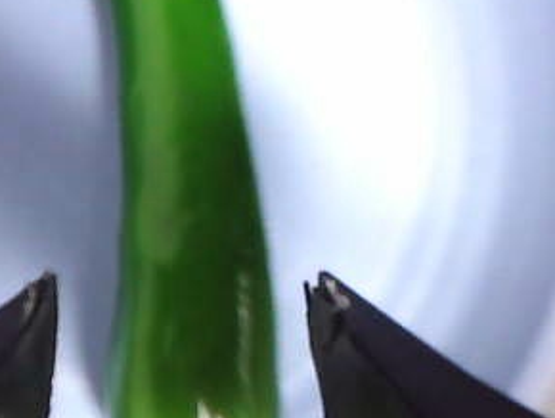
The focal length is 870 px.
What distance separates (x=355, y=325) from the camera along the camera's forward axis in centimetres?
11.4

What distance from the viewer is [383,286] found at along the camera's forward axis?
10.15 inches

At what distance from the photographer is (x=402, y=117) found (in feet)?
0.843

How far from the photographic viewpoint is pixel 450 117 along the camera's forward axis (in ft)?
0.874

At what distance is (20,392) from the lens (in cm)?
10.8

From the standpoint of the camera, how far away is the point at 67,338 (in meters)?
0.234

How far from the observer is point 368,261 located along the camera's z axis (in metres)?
0.255

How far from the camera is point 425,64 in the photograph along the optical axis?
0.857 ft

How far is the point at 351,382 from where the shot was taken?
113mm
